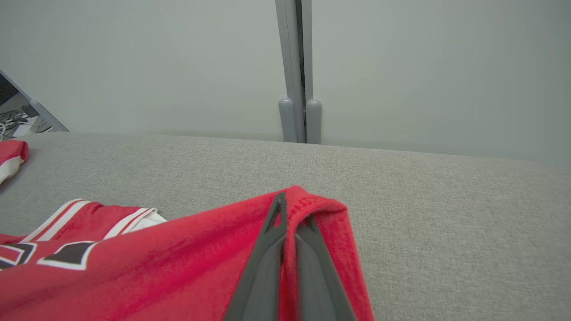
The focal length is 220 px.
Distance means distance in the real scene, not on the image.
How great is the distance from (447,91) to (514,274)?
0.413 m

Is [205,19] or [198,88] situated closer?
[205,19]

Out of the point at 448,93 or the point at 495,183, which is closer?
the point at 495,183

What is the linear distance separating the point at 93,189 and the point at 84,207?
2.08 inches

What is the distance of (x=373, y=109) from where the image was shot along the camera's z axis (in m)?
0.508

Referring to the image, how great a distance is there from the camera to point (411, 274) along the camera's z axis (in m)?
0.160

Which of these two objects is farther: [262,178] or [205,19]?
[205,19]

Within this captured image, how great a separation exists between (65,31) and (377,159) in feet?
2.594

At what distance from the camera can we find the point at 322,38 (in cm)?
42.0

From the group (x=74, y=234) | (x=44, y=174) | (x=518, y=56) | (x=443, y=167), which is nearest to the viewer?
(x=74, y=234)

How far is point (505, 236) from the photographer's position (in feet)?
0.562

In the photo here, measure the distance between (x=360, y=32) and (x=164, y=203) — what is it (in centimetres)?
43.0

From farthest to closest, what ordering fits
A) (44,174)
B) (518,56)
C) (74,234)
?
(518,56), (44,174), (74,234)

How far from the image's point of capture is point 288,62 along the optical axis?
473mm

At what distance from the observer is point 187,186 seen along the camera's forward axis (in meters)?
0.239

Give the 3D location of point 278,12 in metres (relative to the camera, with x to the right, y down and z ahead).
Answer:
(-0.014, -0.310, 0.405)

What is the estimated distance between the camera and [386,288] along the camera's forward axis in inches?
6.13

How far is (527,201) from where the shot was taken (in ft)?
0.625

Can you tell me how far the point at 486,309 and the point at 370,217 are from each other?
0.314 ft

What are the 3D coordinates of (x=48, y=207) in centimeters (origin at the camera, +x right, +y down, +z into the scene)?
(-27.0, 3.3, 24.0)

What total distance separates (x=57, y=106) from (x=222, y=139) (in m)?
0.881

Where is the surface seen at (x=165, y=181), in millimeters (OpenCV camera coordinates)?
(-136, 3, 248)

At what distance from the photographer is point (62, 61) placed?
1.948 feet
